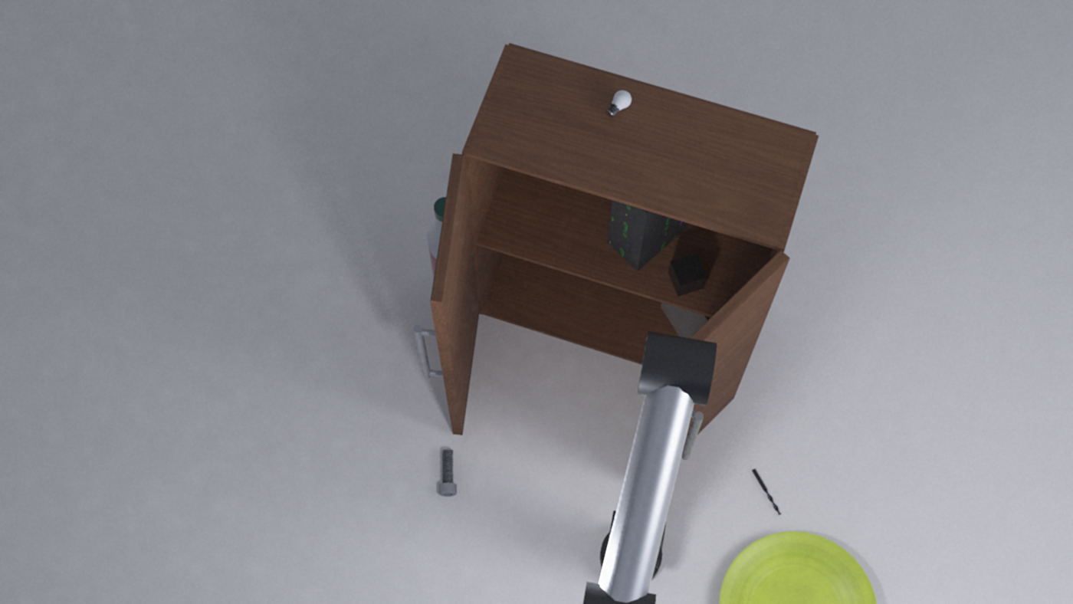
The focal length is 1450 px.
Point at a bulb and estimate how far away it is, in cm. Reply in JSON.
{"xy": [618, 103], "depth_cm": 167.9}
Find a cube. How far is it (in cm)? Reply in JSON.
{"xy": [687, 274], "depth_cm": 184.3}
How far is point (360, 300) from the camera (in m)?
2.14
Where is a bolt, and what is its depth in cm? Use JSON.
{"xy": [447, 474], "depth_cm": 202.0}
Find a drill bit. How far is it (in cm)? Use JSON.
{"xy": [765, 490], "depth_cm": 202.7}
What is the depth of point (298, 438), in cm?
205.9
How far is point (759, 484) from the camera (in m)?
2.03
